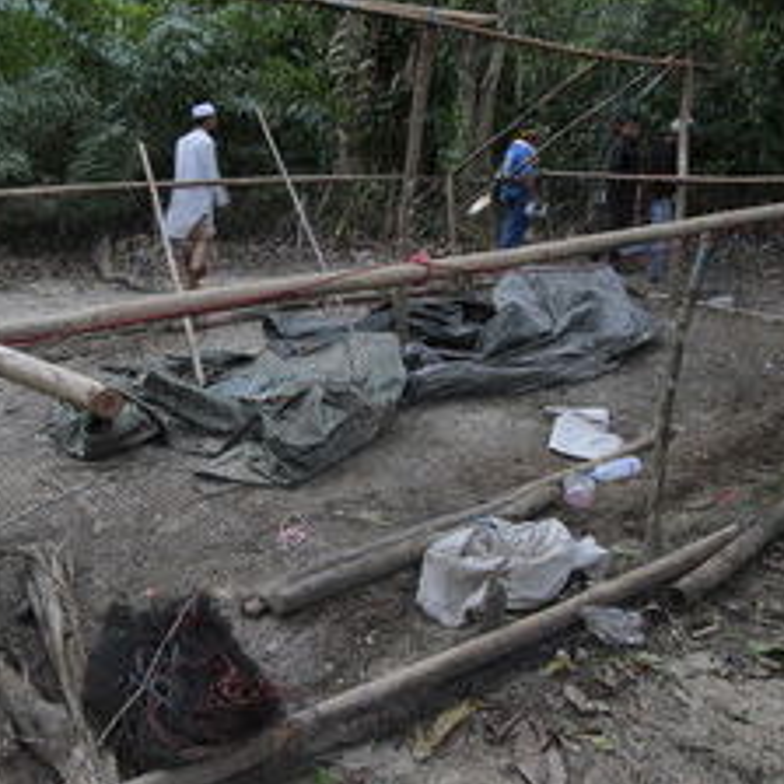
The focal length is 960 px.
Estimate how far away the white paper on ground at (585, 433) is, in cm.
493.4
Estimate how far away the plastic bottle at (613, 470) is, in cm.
439.5
